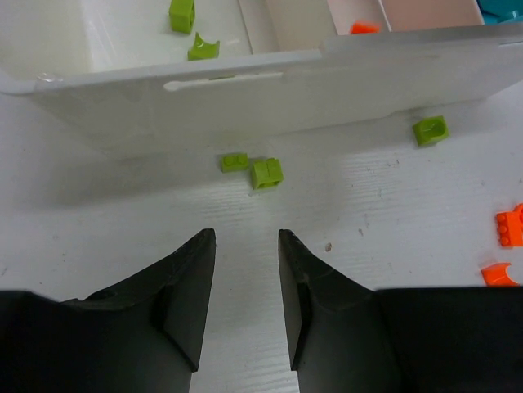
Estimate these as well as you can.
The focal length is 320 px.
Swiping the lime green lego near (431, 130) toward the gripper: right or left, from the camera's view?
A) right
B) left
B
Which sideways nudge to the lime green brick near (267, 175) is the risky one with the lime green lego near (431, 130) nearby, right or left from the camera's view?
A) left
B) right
B
